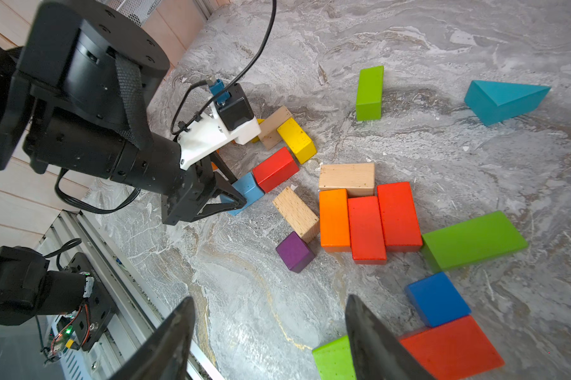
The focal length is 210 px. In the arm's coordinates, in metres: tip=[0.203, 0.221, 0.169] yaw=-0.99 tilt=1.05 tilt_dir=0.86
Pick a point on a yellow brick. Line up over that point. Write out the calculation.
Yellow brick: pixel (297, 140)
Spot straight below the gripper: (338, 314)
Error right in the picture ≈ -0.021 m
Error up in the picture ≈ 0.196 m
Picture right, in the arm's axes = (cos(yaw), sin(yaw)) = (cos(-0.99), sin(-0.99)) = (0.549, -0.836)
Picture up, in the arm's axes = (-sin(yaw), cos(yaw)) = (0.836, 0.549)
Move = error right × picture right + error up × picture up = -0.021 × (0.549, -0.836) + 0.196 × (0.836, 0.549) = (0.152, 0.125) m
Goal = tip + move = (0.203, 0.221) + (0.152, 0.125) = (0.355, 0.346) m
Length of the move = √(0.152² + 0.125²) = 0.197 m
Lined up already (within 0.02 m)? 0.197 ≥ 0.02, so no
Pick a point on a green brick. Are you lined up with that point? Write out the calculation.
Green brick: pixel (483, 238)
Spot straight below the gripper: (338, 314)
Error right in the picture ≈ 0.127 m
Error up in the picture ≈ 0.049 m
Picture right, in the arm's axes = (cos(yaw), sin(yaw)) = (cos(-0.99), sin(-0.99)) = (0.549, -0.836)
Picture up, in the arm's axes = (-sin(yaw), cos(yaw)) = (0.836, 0.549)
Move = error right × picture right + error up × picture up = 0.127 × (0.549, -0.836) + 0.049 × (0.836, 0.549) = (0.111, -0.079) m
Goal = tip + move = (0.203, 0.221) + (0.111, -0.079) = (0.314, 0.142) m
Length of the move = √(0.111² + (-0.079)²) = 0.136 m
Lined up (within 0.02 m)? 0.136 ≥ 0.02, so no
